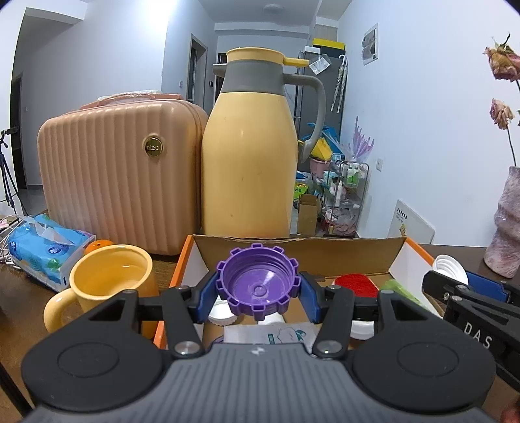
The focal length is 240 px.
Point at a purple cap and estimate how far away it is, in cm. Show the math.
Pixel: (258, 285)
Edge pixels: (218, 294), (297, 268)
Size in the image = √((297 - 218)² + (294 - 268)²) = 83 px
Actual size ≈ 5.1 cm
Depth = focal length × actual size / size in the image = 240 × 5.1 / 83 = 14.7 cm
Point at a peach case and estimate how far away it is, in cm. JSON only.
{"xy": [120, 176], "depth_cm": 30.2}
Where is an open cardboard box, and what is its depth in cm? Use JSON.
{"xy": [297, 249], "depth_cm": 32.6}
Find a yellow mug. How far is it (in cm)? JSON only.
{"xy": [107, 286], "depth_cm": 24.3}
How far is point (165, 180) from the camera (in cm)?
30.5
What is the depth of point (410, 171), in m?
1.191
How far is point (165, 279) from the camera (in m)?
0.323
